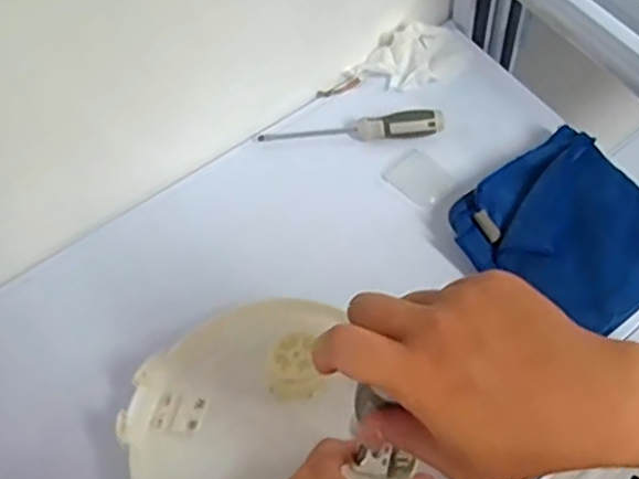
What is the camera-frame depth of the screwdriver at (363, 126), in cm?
73.4
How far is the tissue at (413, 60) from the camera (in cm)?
78.1
